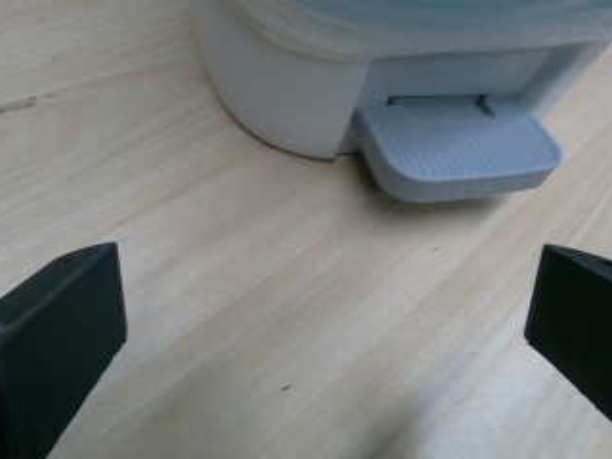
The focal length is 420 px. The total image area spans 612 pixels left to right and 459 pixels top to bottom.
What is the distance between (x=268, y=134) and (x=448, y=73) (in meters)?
0.069

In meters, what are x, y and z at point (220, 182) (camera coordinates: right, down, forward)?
(-0.032, -0.018, 0.157)

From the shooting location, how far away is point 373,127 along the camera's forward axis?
0.469 ft

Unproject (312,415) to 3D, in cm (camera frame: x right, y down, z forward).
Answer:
(0.2, 5.2, 11.5)

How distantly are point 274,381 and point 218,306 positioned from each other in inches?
1.12

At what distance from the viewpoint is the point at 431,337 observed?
135 mm

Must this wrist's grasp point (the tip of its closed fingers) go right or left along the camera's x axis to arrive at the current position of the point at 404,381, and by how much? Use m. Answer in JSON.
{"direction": "right", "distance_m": 0.025}

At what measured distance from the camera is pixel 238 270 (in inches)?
5.39

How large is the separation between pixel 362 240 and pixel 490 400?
0.211 ft

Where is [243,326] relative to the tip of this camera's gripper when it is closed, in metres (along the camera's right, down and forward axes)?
(-0.024, 0.022, 0.013)

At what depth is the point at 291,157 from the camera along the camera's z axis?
0.169m

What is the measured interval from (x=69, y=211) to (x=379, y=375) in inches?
4.54

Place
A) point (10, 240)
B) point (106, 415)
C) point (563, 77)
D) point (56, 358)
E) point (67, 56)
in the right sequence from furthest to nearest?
point (67, 56)
point (563, 77)
point (10, 240)
point (106, 415)
point (56, 358)

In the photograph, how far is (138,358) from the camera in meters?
0.116

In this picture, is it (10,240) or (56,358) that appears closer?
(56,358)

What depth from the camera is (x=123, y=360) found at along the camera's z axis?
0.115 meters

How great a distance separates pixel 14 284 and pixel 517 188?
16.8cm

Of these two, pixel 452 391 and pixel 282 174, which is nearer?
pixel 452 391

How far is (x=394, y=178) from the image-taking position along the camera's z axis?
13.5cm

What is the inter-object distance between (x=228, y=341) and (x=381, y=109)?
3.73 inches

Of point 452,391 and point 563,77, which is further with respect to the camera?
point 563,77

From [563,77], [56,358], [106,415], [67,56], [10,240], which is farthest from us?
[67,56]

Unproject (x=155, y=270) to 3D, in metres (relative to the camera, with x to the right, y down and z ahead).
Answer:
(-0.049, 0.013, 0.132)

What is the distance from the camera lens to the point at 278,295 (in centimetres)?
13.4

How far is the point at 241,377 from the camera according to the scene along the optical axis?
118 millimetres

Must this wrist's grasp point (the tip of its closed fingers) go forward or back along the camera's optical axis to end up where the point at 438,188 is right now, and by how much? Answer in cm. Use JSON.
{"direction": "forward", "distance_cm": 2.1}

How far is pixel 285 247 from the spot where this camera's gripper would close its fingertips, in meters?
0.033
